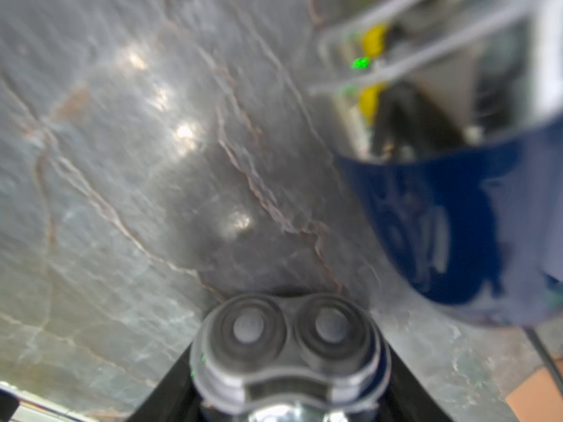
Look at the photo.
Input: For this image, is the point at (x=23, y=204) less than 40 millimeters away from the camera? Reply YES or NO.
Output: NO.
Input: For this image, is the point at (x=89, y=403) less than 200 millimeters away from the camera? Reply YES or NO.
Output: YES.
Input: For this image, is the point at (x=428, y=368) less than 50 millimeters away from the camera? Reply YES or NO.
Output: NO.
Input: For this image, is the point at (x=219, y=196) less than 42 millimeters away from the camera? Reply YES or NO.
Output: NO.
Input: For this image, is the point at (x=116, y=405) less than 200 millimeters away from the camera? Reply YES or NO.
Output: YES.
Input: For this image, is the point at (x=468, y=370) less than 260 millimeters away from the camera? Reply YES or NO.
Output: YES.
